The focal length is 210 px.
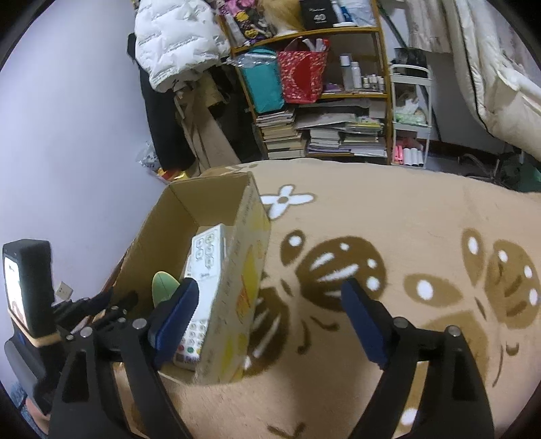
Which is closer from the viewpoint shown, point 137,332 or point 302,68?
point 137,332

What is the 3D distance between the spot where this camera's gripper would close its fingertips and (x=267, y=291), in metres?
0.145

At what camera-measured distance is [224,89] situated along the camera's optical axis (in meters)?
0.941

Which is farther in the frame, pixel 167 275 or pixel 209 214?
pixel 209 214

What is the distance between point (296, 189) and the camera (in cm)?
39.0

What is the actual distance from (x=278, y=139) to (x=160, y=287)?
3.166 ft

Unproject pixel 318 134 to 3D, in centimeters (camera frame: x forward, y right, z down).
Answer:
(96.9, 24.2, -45.1)

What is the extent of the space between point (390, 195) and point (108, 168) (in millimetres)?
1212

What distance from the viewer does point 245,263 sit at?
22.8cm

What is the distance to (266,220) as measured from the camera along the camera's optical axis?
31.5cm

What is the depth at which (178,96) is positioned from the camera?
30.74 inches

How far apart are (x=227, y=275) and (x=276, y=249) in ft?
0.421

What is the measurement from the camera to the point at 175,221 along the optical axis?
0.308m

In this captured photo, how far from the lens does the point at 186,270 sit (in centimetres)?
24.1

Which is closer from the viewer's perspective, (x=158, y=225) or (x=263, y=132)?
(x=158, y=225)

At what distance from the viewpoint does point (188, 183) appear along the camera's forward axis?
289mm

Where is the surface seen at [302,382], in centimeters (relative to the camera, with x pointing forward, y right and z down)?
(17.6, 3.4, 17.2)

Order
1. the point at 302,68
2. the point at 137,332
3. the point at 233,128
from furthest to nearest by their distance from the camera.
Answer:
the point at 233,128 → the point at 302,68 → the point at 137,332

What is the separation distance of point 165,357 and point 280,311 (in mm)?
193

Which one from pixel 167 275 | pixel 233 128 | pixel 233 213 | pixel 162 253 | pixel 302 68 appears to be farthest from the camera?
pixel 233 128

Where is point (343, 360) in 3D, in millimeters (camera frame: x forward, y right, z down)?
(180, 79, 149)

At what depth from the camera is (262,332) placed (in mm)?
229

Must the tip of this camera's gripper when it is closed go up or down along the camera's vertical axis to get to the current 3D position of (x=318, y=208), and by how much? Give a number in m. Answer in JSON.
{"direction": "up", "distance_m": 0.063}

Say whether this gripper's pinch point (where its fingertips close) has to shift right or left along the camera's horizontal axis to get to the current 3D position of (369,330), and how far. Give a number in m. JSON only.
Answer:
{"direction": "right", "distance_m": 0.040}

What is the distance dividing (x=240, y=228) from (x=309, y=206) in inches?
6.38

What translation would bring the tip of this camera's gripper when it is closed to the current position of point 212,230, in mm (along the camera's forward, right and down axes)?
(108, -69, -29)

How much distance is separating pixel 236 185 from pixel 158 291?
179 mm
